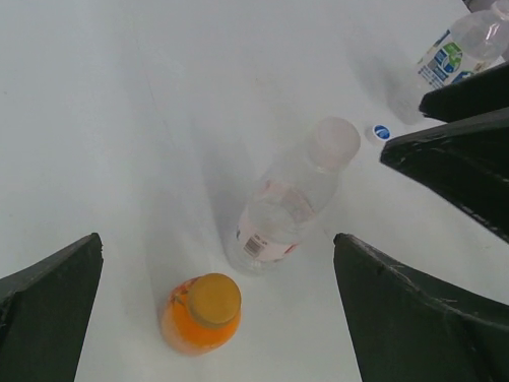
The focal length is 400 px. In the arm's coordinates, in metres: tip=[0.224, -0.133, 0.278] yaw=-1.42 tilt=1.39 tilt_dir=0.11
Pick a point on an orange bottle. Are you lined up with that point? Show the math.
Orange bottle: at (201, 316)
Where the gripper would land if lowered straight down: (160, 346)
Gap right in the picture: about 0.021 m
Gap up in the picture: about 0.006 m
Picture right, in the arm's axes = (cos(yaw), sin(yaw)) = (cos(-1.42), sin(-1.42)) = (0.150, -0.989)
Picture up, in the arm's axes = (-sin(yaw), cos(yaw)) = (0.989, 0.150)
Move = gap right * picture right + gap up * picture up = 0.021 * (0.150, -0.989) + 0.006 * (0.989, 0.150) = (0.009, -0.020) m
New position = tip + move = (0.224, -0.133) + (0.009, -0.020) = (0.233, -0.153) m
Length of the move = sqrt(0.009^2 + (-0.020)^2) = 0.022 m
Lined up (within 0.02 m)? 0.022 >= 0.02, so no
